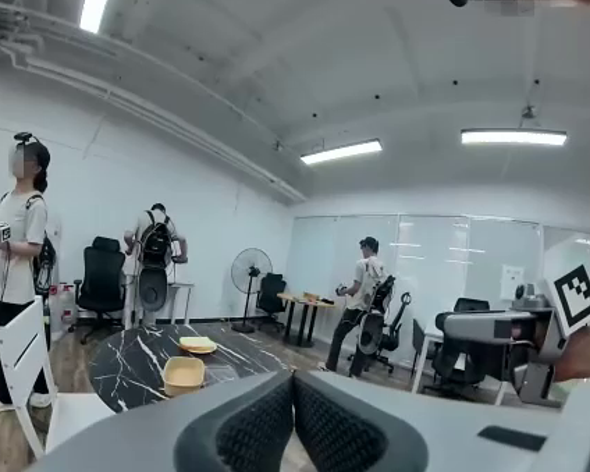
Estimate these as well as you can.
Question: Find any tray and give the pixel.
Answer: (178,372)

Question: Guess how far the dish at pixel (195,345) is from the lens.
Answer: About 0.72 metres.

